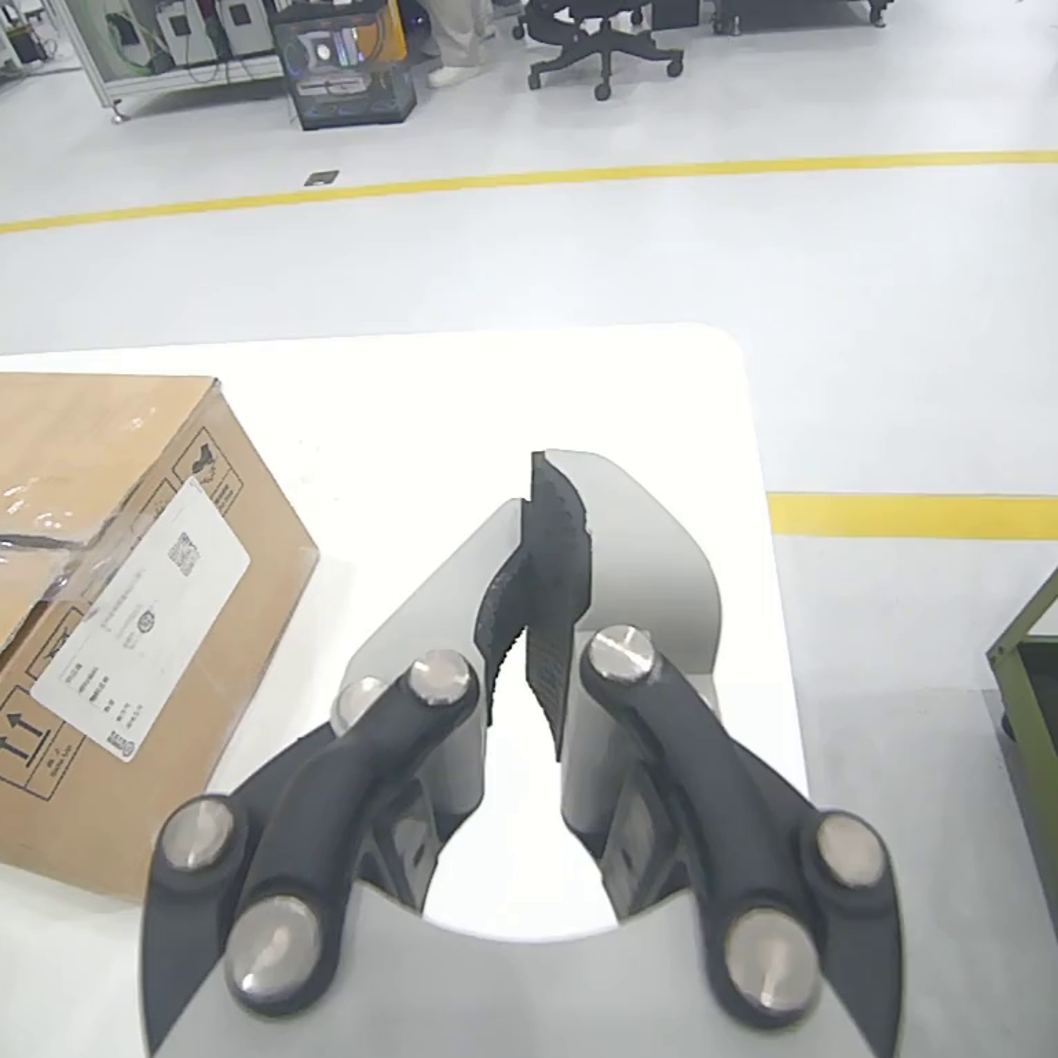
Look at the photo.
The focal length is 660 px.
What is the true length of the white label @ (125, 656), not its size in pixels?
A) 0.19 meters B) 0.13 meters
B
